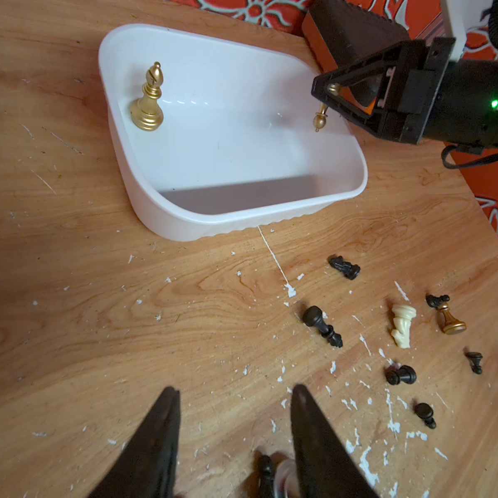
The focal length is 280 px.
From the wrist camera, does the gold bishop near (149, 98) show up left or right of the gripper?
Left.
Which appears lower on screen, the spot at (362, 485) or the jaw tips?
The spot at (362, 485).
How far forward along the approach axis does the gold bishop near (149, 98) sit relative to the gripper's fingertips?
About 201 millimeters.
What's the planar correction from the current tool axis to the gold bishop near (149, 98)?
Left: 72 millimeters, then up: 81 millimeters.
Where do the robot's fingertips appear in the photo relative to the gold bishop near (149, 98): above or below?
Below.
